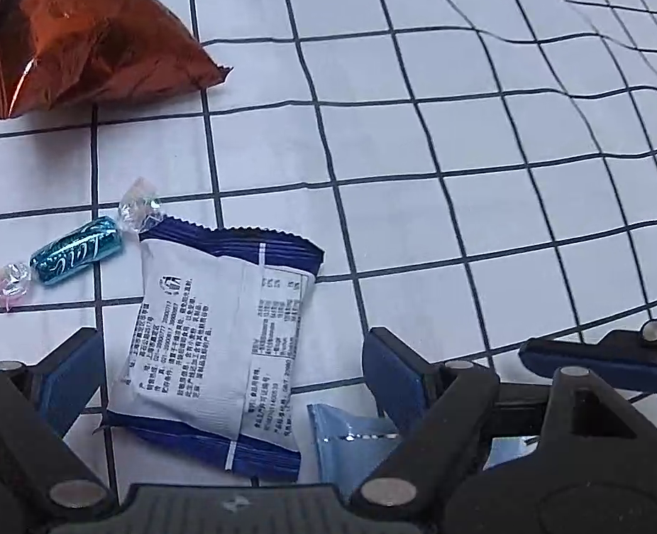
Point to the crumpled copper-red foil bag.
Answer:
[84,50]

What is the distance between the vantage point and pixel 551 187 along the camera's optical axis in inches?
9.03

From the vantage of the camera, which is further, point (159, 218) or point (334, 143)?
point (334, 143)

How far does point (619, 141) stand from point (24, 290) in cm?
28.8

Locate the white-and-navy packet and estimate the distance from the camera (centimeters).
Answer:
(219, 362), 16.1 centimeters

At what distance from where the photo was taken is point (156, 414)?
0.154 m

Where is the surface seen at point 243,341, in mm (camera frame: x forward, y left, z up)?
(165, 26, -24)

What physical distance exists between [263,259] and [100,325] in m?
0.062

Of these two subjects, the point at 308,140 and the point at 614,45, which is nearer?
the point at 308,140

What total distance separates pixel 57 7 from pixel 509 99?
8.04 inches

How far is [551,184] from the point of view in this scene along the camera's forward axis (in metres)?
0.230

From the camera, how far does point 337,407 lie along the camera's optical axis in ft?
0.540

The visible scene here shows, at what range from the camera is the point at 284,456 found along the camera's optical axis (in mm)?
163

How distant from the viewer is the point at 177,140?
0.202 meters

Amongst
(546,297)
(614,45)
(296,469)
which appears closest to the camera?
(296,469)

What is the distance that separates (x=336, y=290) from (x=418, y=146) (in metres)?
0.074

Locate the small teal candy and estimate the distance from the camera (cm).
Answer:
(77, 260), 17.2 cm

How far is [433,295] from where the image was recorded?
0.202 meters

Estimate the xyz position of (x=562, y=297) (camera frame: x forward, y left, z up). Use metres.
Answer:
(0.213, -0.101, -0.015)

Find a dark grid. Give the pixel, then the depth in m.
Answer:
(418, 78), 0.235 m

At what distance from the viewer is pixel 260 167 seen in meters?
0.205
